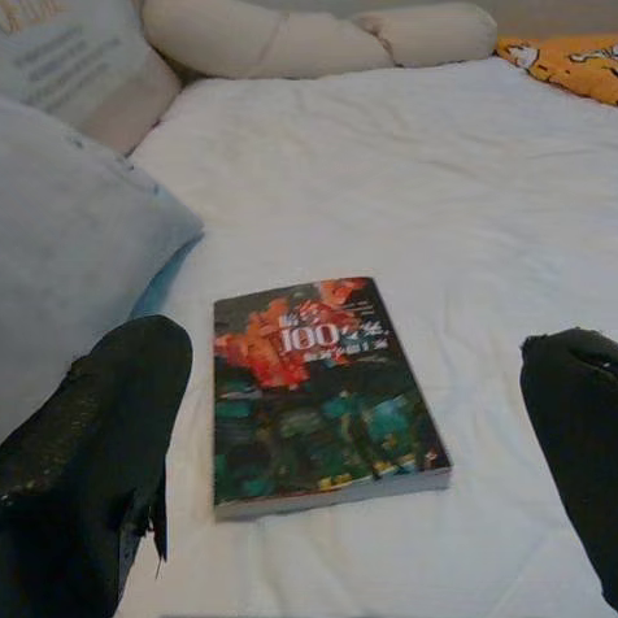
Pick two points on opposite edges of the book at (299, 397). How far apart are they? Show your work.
True span ≈ 14.2 cm
Edges: (213, 412), (415, 378)
Apparent span = √((415 − 213)² + (412 − 378)²) = 205 px
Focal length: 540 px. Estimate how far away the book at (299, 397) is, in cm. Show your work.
Depth = focal length × true span / apparent span = 540 × 14.2 / 205 = 37.4 cm
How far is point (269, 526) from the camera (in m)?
0.316
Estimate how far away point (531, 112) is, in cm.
88.3
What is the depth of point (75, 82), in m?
0.761
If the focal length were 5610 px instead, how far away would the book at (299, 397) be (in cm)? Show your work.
Depth = focal length × true span / apparent span = 5610 × 14.2 / 205 = 388.6 cm
